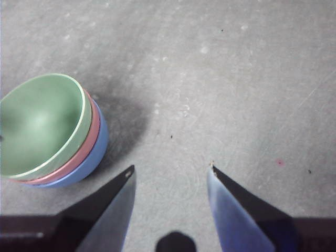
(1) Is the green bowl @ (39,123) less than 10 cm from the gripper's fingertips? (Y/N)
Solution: N
